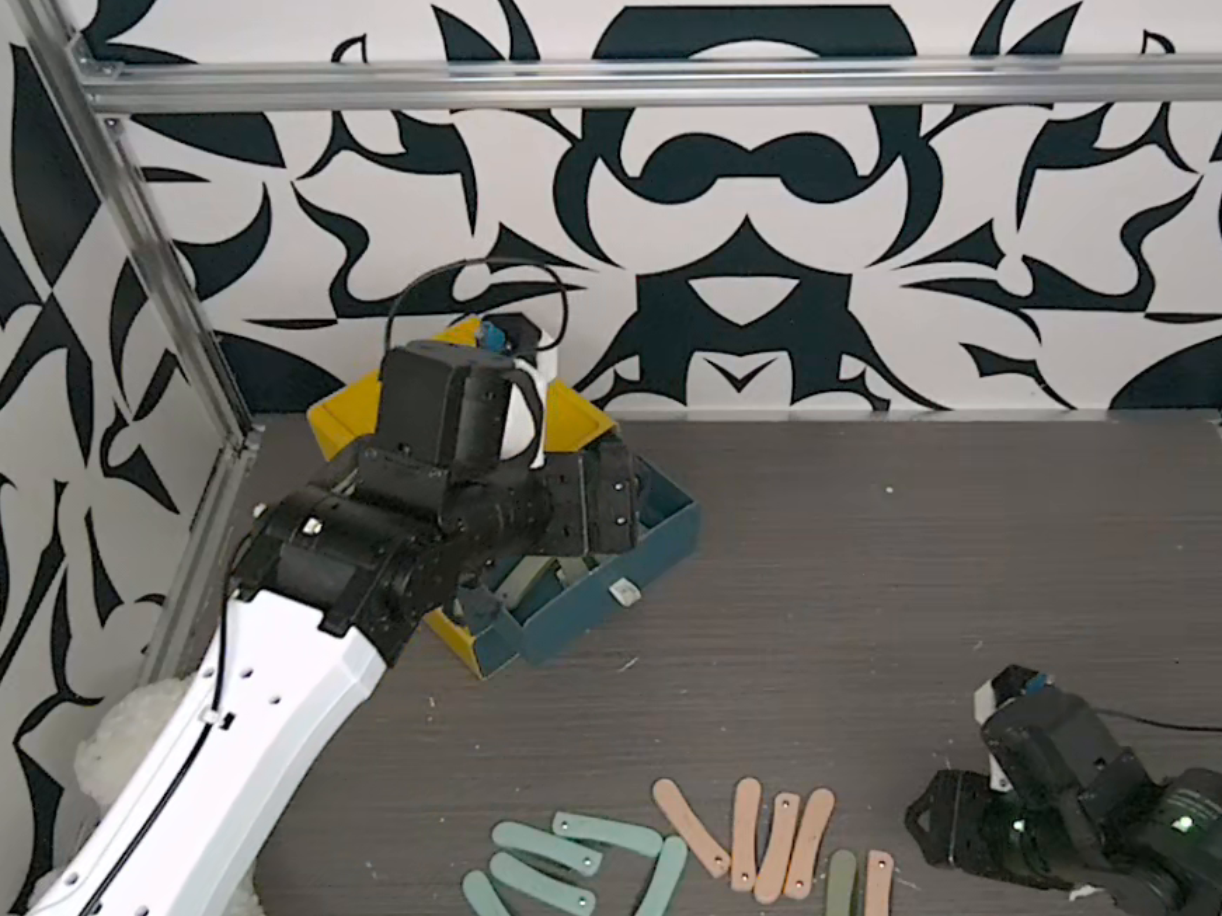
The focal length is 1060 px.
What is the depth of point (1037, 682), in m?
0.748
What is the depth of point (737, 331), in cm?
118.2
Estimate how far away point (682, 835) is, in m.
0.911
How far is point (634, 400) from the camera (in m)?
1.256
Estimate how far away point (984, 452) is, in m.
1.222
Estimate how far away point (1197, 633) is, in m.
1.064
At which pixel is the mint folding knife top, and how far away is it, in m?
(643, 843), 0.908 m
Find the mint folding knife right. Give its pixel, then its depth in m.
(658, 894), 0.880 m
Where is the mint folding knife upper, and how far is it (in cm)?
(511, 836), 90.7 cm
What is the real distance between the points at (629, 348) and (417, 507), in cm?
69.2
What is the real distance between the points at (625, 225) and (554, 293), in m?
0.122
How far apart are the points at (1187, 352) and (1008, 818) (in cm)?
72.8
